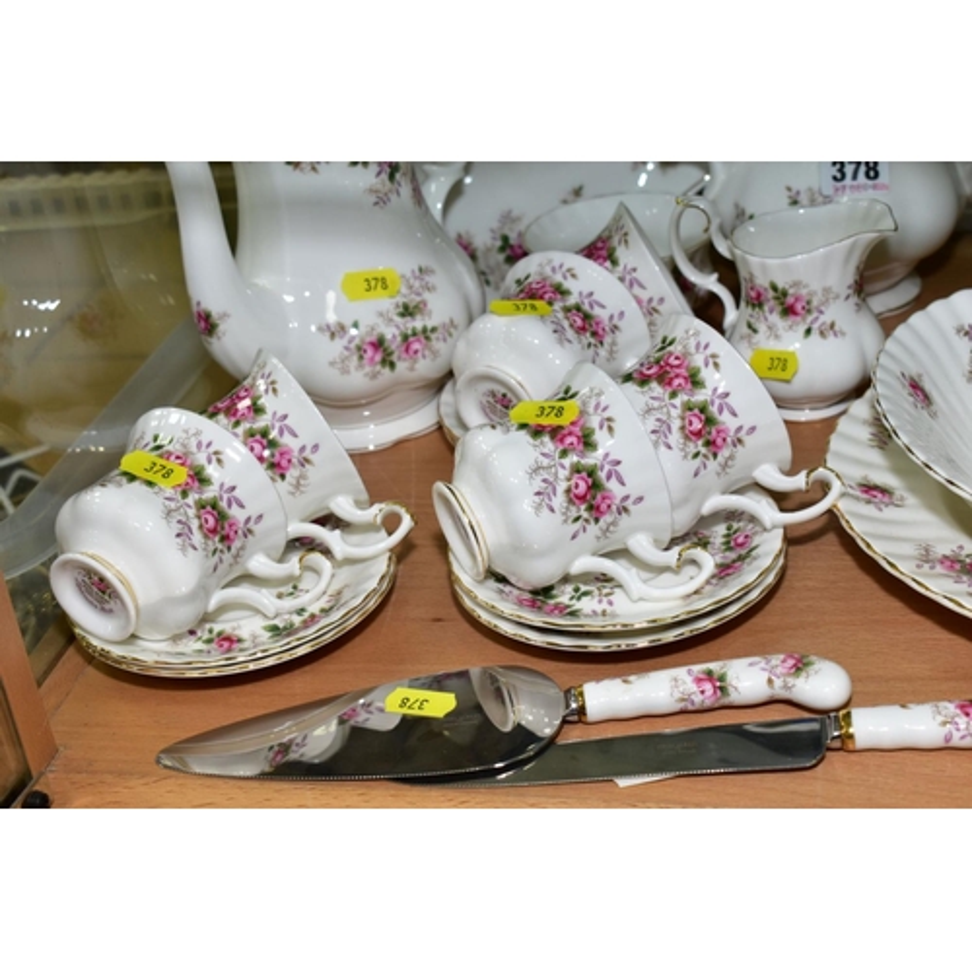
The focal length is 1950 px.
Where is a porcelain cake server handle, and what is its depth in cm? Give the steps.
Location: (718, 687)
Edges: (568, 691), (848, 677)
Apparent span = sqrt((848 - 568)^2 + (691 - 677)^2) = 280 px
Actual span ≈ 10.3 cm
Depth = focal length * actual span / apparent span = 1950 * 10.3 / 280 = 71.7 cm
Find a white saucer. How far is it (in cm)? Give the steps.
Location: (617, 607)
Edges: (469, 599), (784, 553)
Apparent span = sqrt((784 - 469)^2 + (599 - 553)^2) = 318 px
Actual span ≈ 12.4 cm
Depth = focal length * actual span / apparent span = 1950 * 12.4 / 318 = 76.0 cm
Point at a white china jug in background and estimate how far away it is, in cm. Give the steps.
Location: (329, 286)
Edges: (170, 162), (446, 380)
Apparent span = sqrt((446 - 170)^2 + (380 - 162)^2) = 352 px
Actual span ≈ 15.5 cm
Depth = focal length * actual span / apparent span = 1950 * 15.5 / 352 = 85.9 cm
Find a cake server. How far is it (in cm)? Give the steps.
Location: (483, 718)
Edges: (156, 759), (844, 671)
Apparent span = sqrt((844 - 156)^2 + (759 - 671)^2) = 694 px
Actual span ≈ 25.6 cm
Depth = focal length * actual span / apparent span = 1950 * 25.6 / 694 = 71.9 cm
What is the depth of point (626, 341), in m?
0.885
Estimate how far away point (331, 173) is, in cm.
84.3
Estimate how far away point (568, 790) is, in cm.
70.5
